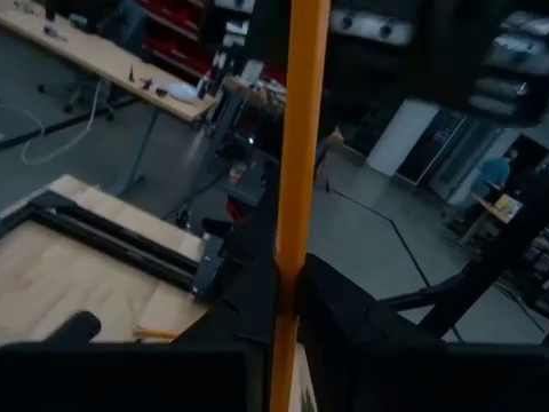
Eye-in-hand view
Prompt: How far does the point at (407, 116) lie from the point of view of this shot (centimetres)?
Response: 547.2 centimetres.

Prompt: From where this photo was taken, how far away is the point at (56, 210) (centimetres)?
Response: 64.7 centimetres.

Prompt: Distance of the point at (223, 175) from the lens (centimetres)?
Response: 256.0 centimetres.

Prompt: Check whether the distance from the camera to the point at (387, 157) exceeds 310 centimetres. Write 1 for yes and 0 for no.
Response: 1

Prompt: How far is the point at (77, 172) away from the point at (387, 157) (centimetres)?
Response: 446.5 centimetres.

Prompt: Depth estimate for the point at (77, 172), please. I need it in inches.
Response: 96.1 inches.

